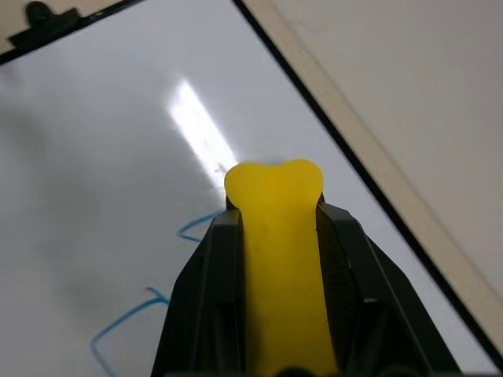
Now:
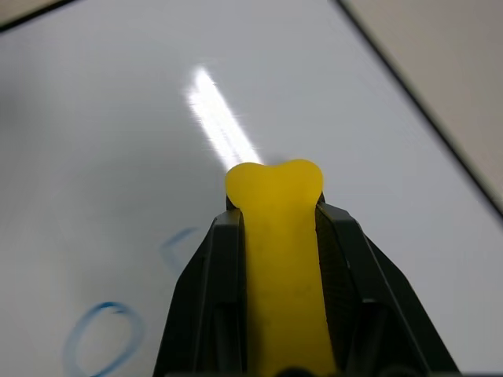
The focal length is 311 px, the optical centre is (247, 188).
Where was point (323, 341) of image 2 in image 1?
on the gripper
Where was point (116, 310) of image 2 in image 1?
out of view
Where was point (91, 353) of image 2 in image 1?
out of view
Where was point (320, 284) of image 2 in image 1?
on the gripper
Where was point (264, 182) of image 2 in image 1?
moved
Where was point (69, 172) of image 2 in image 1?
[25, 248]
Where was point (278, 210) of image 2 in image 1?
moved
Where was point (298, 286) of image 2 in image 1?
moved
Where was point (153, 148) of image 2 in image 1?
[114, 220]
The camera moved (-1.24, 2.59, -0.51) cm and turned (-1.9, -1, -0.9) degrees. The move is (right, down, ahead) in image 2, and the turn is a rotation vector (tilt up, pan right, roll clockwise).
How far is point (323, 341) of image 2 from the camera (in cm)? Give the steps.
Same point in image 1: it moves with the camera, so can't triangulate
Depth by eye ≈ 7.8 cm
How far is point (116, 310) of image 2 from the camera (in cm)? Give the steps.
Same point in image 1: out of view, so can't triangulate
Depth by eye ≈ 12.2 cm
